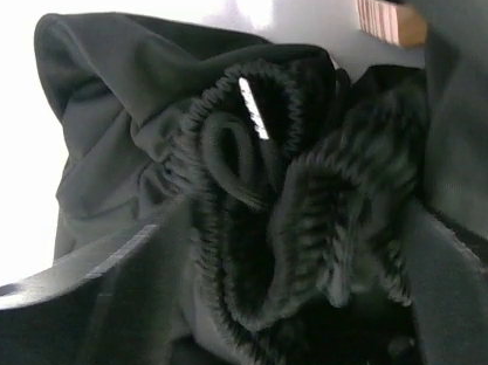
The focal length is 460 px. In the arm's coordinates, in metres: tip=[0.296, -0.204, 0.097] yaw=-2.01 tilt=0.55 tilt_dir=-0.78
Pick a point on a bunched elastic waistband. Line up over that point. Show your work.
Bunched elastic waistband: pixel (303, 205)
Where the gripper would land: (293, 205)
Error right in the image ≈ -0.002 m
Error up in the image ≈ 0.010 m
Image right, in the arm's axes = (cos(yaw), sin(yaw)) = (cos(-2.01), sin(-2.01)) = (-0.425, -0.905)
Image up, in the arm's axes = (-sin(yaw), cos(yaw)) = (0.905, -0.425)
Move = error right * image right + error up * image up = -0.002 * (-0.425, -0.905) + 0.010 * (0.905, -0.425) = (0.010, -0.002) m
New position = tip + move = (0.296, -0.204) + (0.010, -0.002) = (0.306, -0.206) m
Distance to move = sqrt(0.010^2 + (-0.002)^2) = 0.010 m
Lined up to begin with (within 0.02 m)? 0.010 < 0.02, so yes
